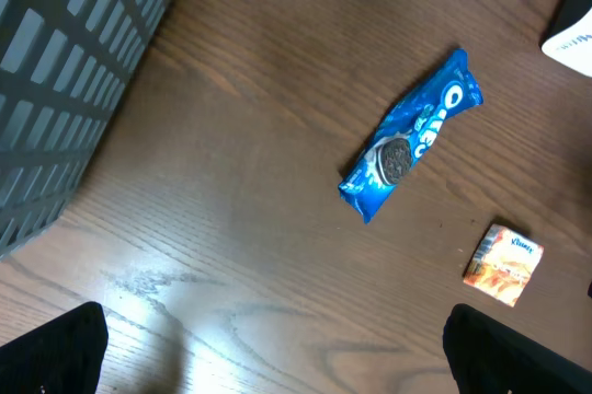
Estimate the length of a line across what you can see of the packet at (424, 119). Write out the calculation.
Physical span: about 17.8 cm
Opposite edges: (347, 200), (469, 72)
Apparent span = sqrt((469 - 347)^2 + (200 - 72)^2) = 177 px
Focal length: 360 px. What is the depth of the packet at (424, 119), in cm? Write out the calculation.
Depth = focal length * physical span / apparent span = 360 * 17.8 / 177 = 36.2 cm
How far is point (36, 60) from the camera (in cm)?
16.4
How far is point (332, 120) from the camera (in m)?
0.370
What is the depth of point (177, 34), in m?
0.344
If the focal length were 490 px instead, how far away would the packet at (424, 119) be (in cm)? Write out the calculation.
Depth = focal length * physical span / apparent span = 490 * 17.8 / 177 = 49.3 cm
